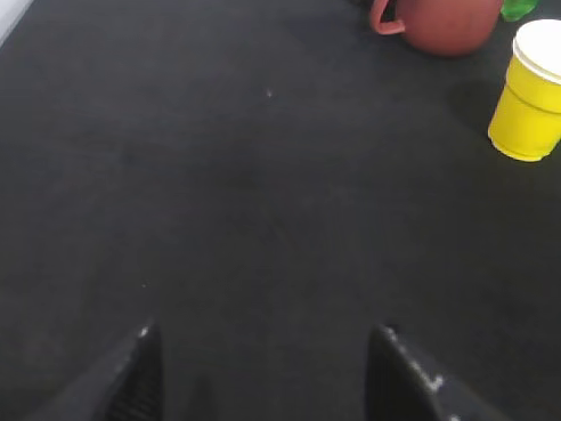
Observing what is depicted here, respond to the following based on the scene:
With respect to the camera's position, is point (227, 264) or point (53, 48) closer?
point (227, 264)

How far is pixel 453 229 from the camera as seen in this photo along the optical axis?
35.1cm

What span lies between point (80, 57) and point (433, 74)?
0.28 m

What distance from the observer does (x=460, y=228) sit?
35.2cm

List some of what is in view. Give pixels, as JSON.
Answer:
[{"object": "yellow cup", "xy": [550, 89]}]

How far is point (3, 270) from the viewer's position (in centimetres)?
29.7

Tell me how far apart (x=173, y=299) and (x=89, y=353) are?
1.96 inches

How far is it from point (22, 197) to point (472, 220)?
27.7 centimetres

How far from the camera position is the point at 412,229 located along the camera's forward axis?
347 millimetres

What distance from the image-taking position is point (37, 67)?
421 mm

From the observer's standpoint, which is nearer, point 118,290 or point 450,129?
point 118,290

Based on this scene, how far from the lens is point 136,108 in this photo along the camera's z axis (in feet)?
1.31

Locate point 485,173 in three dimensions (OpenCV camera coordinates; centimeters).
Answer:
(13.8, -2.5, 38.9)

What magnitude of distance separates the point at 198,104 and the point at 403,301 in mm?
206

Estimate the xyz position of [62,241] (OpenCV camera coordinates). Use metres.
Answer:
(-0.124, 0.017, 0.313)

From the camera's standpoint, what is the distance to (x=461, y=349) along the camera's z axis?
29.4cm

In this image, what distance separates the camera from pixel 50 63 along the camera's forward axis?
427 mm
